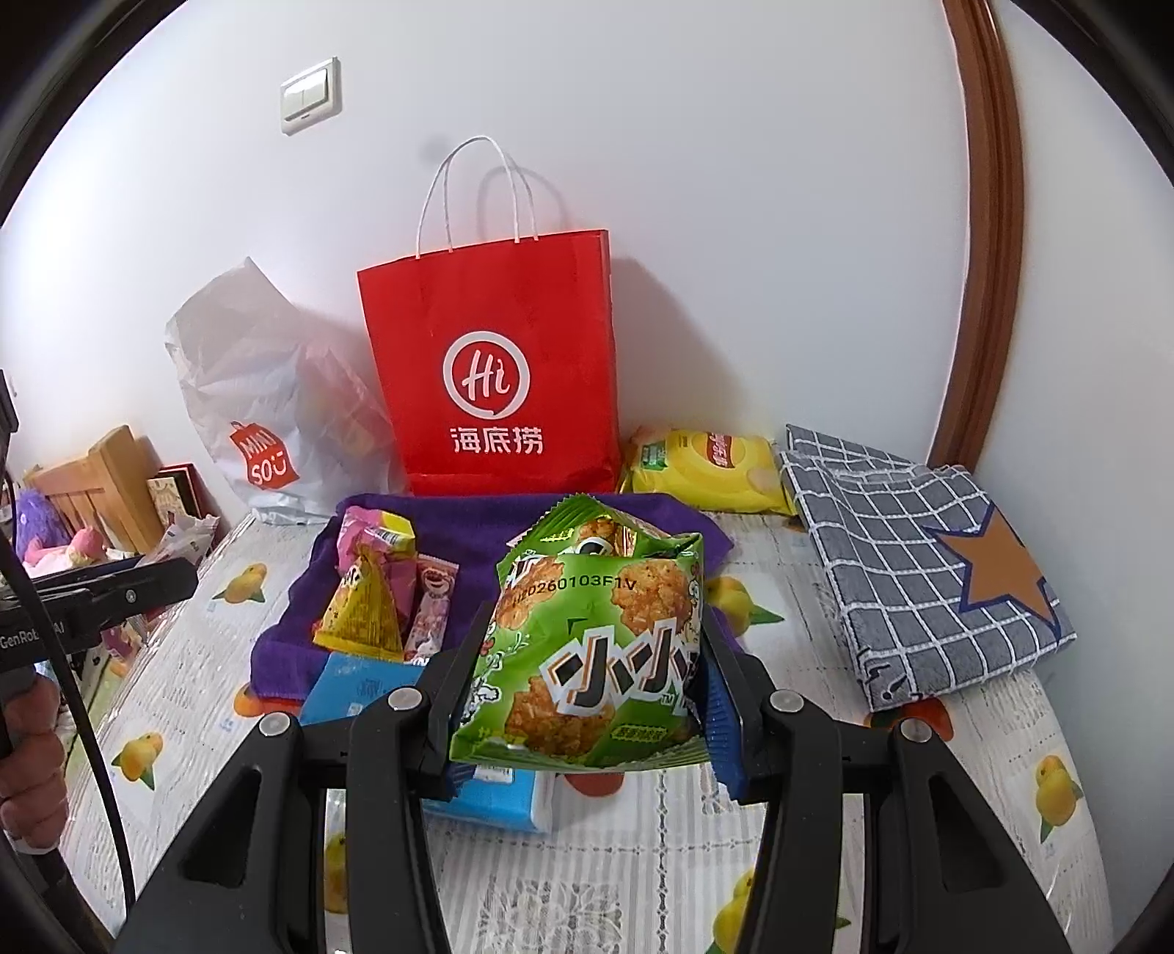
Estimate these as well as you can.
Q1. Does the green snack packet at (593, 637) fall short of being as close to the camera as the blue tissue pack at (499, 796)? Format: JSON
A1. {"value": "no"}

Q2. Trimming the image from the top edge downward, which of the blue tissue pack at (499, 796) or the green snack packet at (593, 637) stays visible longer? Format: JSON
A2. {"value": "the blue tissue pack"}

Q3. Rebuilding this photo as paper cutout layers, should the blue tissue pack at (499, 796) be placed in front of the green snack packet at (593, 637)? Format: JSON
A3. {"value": "no"}

